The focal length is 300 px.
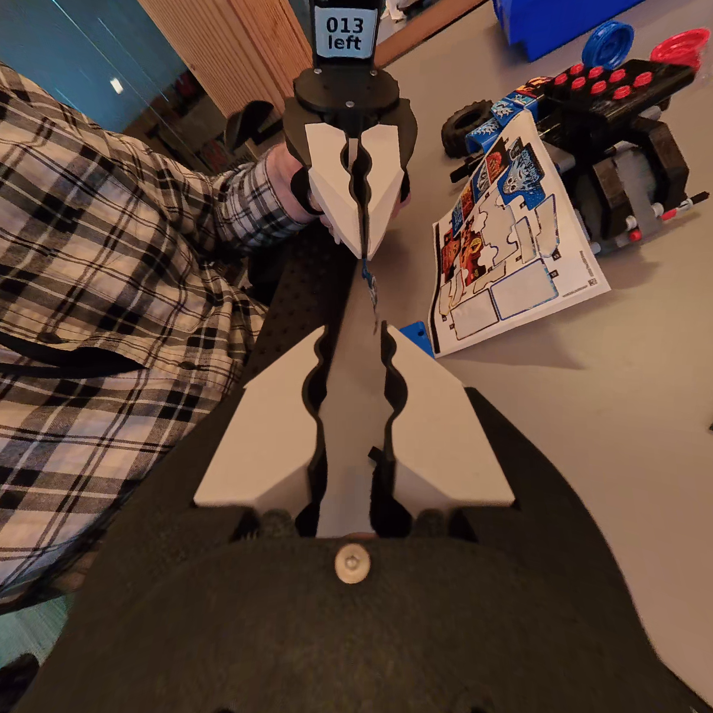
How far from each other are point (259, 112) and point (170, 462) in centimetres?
71.4

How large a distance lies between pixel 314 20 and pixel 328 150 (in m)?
0.082

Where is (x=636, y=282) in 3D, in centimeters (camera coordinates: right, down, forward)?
(16.6, -4.4, 17.7)

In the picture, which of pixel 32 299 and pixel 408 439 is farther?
pixel 32 299

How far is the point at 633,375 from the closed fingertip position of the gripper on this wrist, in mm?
146

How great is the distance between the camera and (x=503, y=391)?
18.5 cm

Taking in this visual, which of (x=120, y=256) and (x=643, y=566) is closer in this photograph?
(x=643, y=566)

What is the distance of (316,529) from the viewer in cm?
20.0

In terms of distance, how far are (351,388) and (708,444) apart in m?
0.196

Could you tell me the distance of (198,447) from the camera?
73 mm

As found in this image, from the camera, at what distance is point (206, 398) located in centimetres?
26.7

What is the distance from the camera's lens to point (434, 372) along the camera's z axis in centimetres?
10.0

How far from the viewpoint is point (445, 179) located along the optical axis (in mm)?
319

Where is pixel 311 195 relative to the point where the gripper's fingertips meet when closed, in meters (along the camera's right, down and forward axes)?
(-0.038, -0.119, 0.096)

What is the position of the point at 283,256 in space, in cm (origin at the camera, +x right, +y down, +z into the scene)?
(-14.0, -19.2, 57.3)

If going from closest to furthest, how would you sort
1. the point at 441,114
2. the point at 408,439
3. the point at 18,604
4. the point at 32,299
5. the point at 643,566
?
the point at 408,439 → the point at 643,566 → the point at 32,299 → the point at 18,604 → the point at 441,114

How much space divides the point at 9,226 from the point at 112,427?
6.28 inches

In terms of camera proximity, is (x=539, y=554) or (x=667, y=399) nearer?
(x=539, y=554)

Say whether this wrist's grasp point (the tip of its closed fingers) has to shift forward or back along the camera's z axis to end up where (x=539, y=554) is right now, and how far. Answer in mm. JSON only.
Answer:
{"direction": "back", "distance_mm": 98}

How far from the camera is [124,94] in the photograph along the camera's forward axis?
252.0 centimetres

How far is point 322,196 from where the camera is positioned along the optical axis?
0.181 m

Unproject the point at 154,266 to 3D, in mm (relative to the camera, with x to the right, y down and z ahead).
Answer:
(-191, -85, 282)

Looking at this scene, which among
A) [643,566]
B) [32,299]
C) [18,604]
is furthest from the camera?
[18,604]

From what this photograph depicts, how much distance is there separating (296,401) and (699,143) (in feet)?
1.024

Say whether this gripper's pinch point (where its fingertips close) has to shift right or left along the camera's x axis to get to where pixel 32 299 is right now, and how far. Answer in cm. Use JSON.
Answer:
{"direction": "left", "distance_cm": 23.3}

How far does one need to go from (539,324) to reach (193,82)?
11.506ft

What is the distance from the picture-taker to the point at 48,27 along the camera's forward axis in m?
2.201
